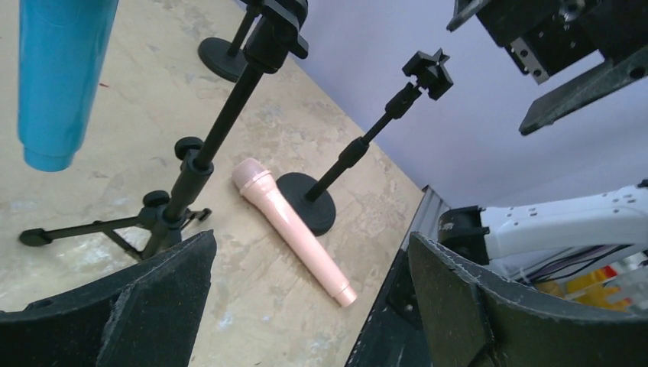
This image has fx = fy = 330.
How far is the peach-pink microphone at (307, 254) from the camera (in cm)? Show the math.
Actual span ≈ 22.9 cm
Edges: (241, 163), (344, 306)
Span in pixels = sqrt((344 - 241)^2 + (306 - 163)^2) = 176 px
Depth = focal length * actual span / span in pixels = 330 * 22.9 / 176 = 42.9 cm
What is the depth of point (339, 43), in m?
0.762
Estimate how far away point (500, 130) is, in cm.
68.6
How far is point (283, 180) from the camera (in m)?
0.499
